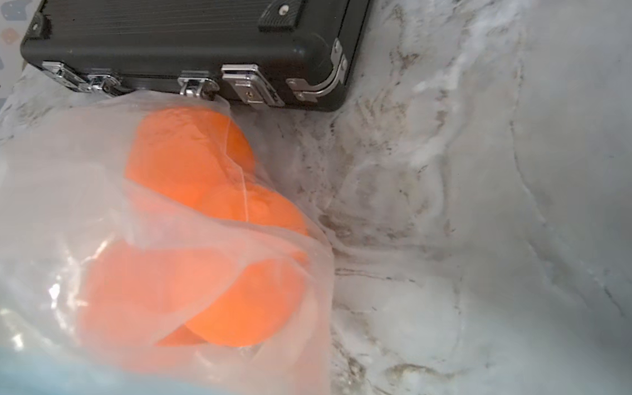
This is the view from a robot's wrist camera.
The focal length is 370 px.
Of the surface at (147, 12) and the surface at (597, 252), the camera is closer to the surface at (597, 252).
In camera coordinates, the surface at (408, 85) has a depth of twenty-four centimetres.
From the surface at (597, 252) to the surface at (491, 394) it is eight centimetres.
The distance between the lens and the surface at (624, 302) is seventeen centimetres.
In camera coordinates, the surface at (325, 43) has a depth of twenty-one centimetres.
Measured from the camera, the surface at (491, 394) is eighteen centimetres away.
